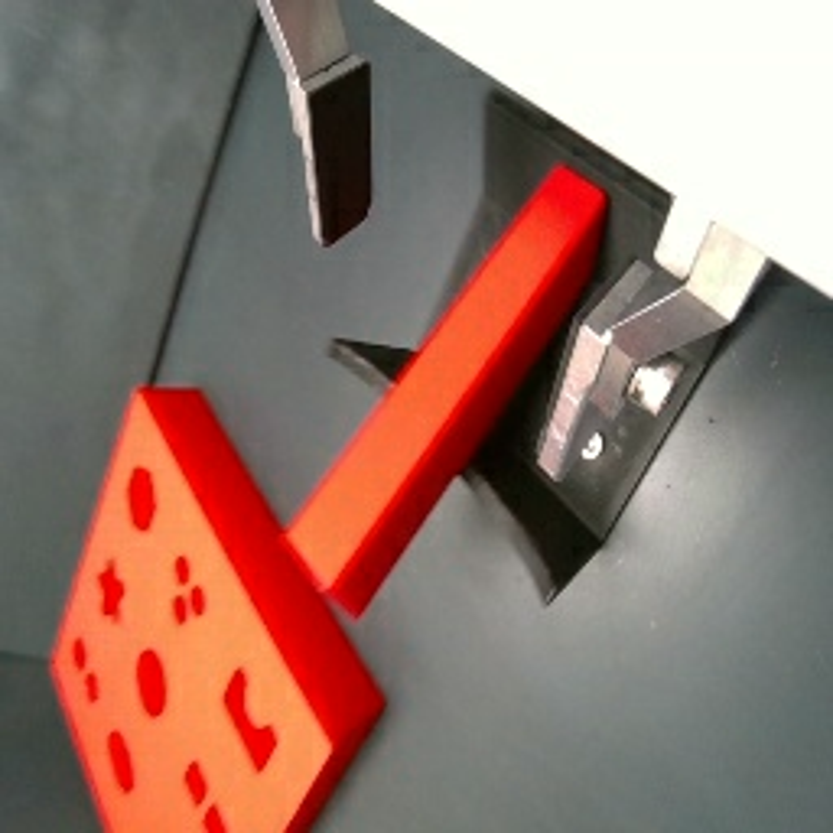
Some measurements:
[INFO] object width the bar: 1.6 in
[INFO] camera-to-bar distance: 6.9 in
